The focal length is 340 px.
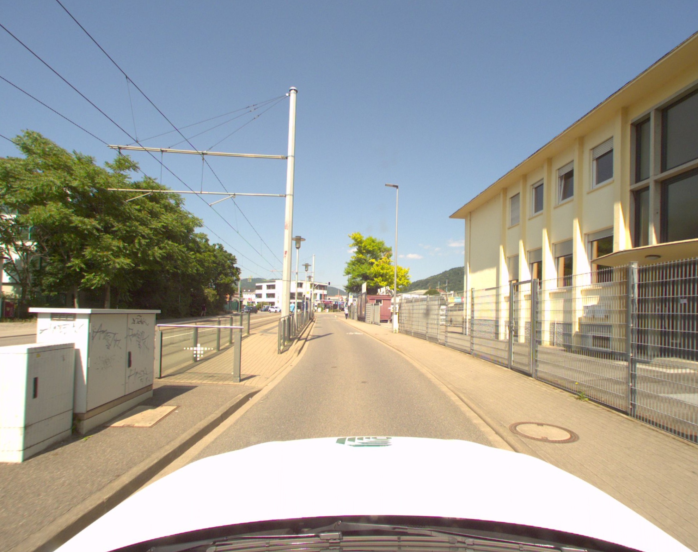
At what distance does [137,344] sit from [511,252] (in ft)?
49.6

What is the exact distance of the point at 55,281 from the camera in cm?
2546

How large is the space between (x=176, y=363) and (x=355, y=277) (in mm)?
44233

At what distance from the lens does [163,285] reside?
33334 millimetres

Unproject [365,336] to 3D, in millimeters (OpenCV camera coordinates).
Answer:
(926, 3315, 18525)

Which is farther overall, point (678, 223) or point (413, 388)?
point (678, 223)

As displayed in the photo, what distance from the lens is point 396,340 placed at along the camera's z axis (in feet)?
51.0

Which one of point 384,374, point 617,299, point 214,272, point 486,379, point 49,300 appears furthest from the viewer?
point 214,272

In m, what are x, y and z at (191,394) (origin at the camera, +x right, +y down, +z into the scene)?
(-2.54, 1.91, 5.47)

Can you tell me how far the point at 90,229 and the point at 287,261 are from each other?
15533 mm

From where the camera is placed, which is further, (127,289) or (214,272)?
(214,272)

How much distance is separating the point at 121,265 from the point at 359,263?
35.6 metres

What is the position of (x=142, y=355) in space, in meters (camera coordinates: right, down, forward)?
(-2.93, 1.13, 4.87)

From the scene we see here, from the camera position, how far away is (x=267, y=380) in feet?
23.0

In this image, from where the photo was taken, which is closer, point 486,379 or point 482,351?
point 486,379

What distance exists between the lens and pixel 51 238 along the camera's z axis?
26.2 m

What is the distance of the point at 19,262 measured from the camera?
98.6 ft

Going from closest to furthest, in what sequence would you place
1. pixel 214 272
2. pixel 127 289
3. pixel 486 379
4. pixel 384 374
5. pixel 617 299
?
pixel 486 379 < pixel 384 374 < pixel 617 299 < pixel 127 289 < pixel 214 272

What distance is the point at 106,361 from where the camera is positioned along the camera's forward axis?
4.06m

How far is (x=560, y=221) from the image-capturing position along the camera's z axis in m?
12.4

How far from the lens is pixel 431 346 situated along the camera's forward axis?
12995mm

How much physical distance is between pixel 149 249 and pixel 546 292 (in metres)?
23.9

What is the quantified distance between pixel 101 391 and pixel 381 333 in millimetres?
16875
